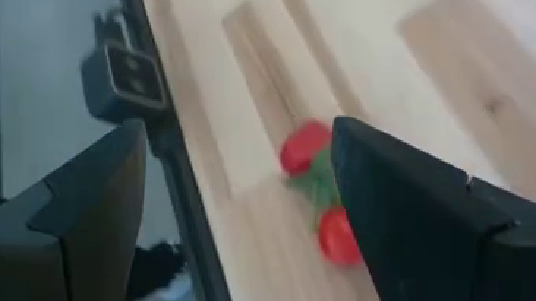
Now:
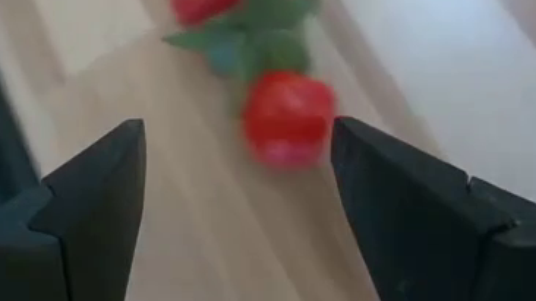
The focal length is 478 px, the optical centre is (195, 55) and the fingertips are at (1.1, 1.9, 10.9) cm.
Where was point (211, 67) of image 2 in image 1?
[302, 201]
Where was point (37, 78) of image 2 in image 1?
[218, 197]
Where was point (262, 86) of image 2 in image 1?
[328, 216]
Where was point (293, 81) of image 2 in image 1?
[344, 216]
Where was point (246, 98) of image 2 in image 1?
[319, 221]
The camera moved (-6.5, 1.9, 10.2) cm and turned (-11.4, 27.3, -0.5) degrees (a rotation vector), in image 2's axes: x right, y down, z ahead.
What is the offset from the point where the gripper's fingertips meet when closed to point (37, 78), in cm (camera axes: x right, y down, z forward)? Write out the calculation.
Match in image 1: (218, 197)
Lens distortion: small
Without the rotation = (218, 197) rotated by (11.4, -27.3, 0.5) degrees = (-21, 104)
Shift in x = -21 − 37 = -58 px
Pixels from centre = -21 − 195 = -216 px
Depth = (focal length × move right − pixels from centre × move ahead) ÷ shift = (478 × (-6.5) − (-216) × 10.2) ÷ (-58) = (-3107 − (-2203.2)) ÷ (-58) = -903.8 ÷ (-58) = 15.6 cm
Right of the camera = (x − centre x) × depth ÷ focal length = (37 − 195) × 15.6 ÷ 478 = -5.2 cm
Down from the camera = (y − centre y) × depth ÷ focal length = (78 − 55) × 15.6 ÷ 478 = 0.8 cm
From the fingertips = (right, down, depth) − fingertips = (-5.2, 0.8, 15.6) − (1.1, 1.9, 10.9) = (-6.3, -1.1, 4.7) cm
Is that point where the fingertips would close? no
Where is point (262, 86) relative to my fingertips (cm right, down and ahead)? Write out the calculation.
Match in image 1: (328, 216)
Lens distortion: small
Without the rotation = (328, 216) rotated by (11.4, -27.3, 0.5) degrees = (93, 112)
Shift in x = 93 − 262 = -169 px
Pixels from centre = 93 − 195 = -102 px
Depth = (focal length × move right − pixels from centre × move ahead) ÷ shift = (478 × (-6.5) − (-102) × 10.2) ÷ (-169) = (-3107 − (-1040.4)) ÷ (-169) = -2066.6 ÷ (-169) = 12.2 cm
Right of the camera = (x − centre x) × depth ÷ focal length = (262 − 195) × 12.2 ÷ 478 = 1.7 cm
Down from the camera = (y − centre y) × depth ÷ focal length = (86 − 55) × 12.2 ÷ 478 = 0.8 cm
From the fingertips = (right, down, depth) − fingertips = (1.7, 0.8, 12.2) − (1.1, 1.9, 10.9) = (0.6, -1.1, 1.3) cm
Is that point where the fingertips would close? no
